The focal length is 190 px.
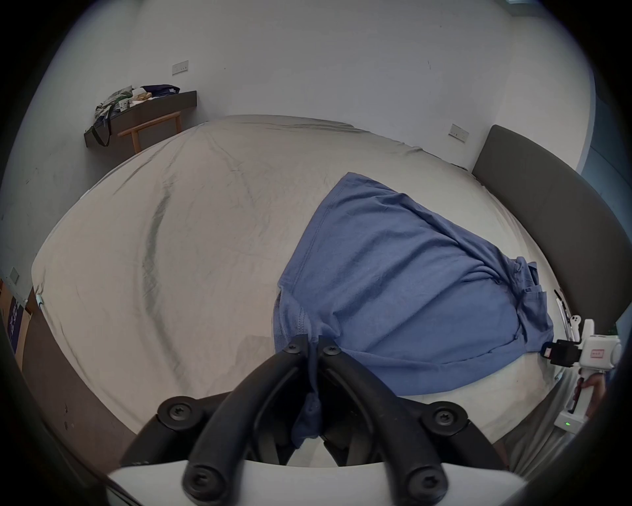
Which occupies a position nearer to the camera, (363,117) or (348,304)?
(348,304)

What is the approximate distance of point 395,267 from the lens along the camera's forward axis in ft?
0.780

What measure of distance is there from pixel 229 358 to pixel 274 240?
0.537ft

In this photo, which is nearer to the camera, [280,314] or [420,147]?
[280,314]

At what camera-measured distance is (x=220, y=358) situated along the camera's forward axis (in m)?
0.146

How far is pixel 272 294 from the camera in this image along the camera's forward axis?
0.204m

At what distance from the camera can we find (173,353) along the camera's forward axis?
0.135 metres

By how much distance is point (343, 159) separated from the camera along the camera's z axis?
0.536m

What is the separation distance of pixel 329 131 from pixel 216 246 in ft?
2.908

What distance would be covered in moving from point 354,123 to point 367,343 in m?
1.352

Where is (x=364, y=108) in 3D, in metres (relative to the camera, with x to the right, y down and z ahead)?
(0.319, -0.975, 0.978)

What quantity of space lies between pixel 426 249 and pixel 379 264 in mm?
111

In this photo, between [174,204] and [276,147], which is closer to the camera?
[174,204]

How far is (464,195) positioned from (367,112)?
86.2 centimetres

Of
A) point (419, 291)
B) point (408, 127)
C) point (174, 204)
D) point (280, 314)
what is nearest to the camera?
point (280, 314)

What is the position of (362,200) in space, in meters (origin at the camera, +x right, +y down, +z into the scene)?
(0.093, -0.109, 0.359)

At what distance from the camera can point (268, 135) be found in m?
0.641

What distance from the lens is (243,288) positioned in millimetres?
202

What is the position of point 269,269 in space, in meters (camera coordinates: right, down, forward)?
(-0.058, 0.019, 0.225)

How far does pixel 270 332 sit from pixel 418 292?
18.5 cm

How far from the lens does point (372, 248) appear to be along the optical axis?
262 mm

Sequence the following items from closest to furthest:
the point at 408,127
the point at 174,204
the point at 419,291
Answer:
the point at 419,291 → the point at 174,204 → the point at 408,127

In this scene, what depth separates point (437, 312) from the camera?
0.650ft
